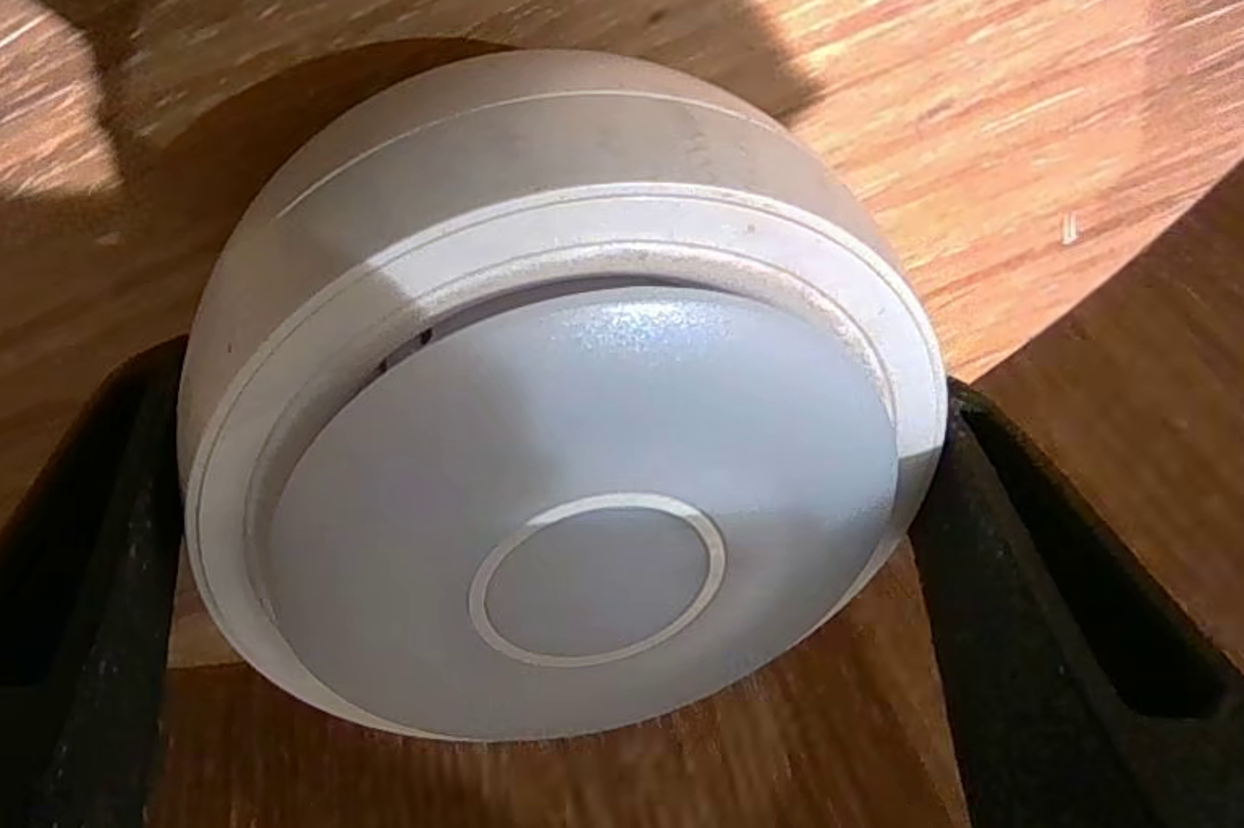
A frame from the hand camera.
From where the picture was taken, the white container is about 8.8 centimetres away.
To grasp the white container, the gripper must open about 7.3 centimetres.
